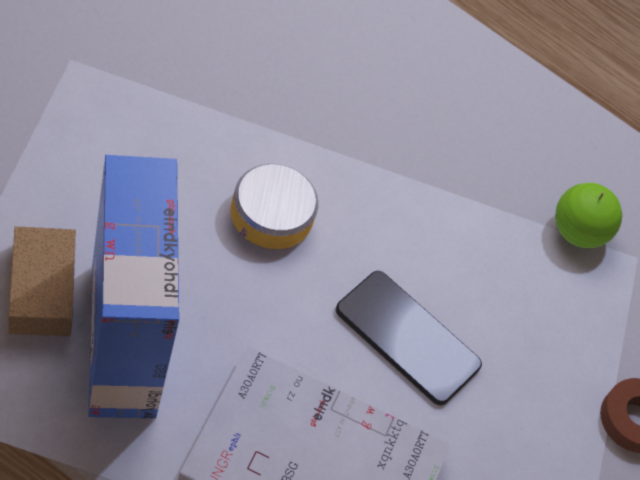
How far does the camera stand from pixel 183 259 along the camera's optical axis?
4.499ft

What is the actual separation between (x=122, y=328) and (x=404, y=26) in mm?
614

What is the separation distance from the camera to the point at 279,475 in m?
1.25

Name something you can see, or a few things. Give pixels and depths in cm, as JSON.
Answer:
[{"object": "phone", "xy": [409, 337], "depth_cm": 136.5}, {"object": "box", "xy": [134, 286], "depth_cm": 112.8}]

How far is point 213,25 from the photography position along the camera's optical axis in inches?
60.42

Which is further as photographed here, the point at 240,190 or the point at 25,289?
the point at 240,190

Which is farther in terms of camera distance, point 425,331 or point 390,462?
point 425,331

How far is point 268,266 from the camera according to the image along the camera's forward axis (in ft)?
4.55

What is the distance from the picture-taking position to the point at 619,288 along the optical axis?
1.46 metres

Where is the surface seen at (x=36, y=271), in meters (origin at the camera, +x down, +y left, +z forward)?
(0.029, 0.261, 1.294)

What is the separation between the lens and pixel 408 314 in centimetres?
137.9

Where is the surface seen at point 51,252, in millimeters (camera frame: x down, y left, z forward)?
(12, 250, 1307)

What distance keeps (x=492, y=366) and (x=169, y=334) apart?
378 mm

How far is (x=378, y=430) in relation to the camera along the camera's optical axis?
1293 mm

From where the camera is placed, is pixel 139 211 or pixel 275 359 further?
pixel 275 359

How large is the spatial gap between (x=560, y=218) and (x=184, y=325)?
15.96 inches

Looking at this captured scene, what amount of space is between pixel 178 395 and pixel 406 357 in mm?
224

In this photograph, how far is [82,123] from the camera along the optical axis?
1.43m
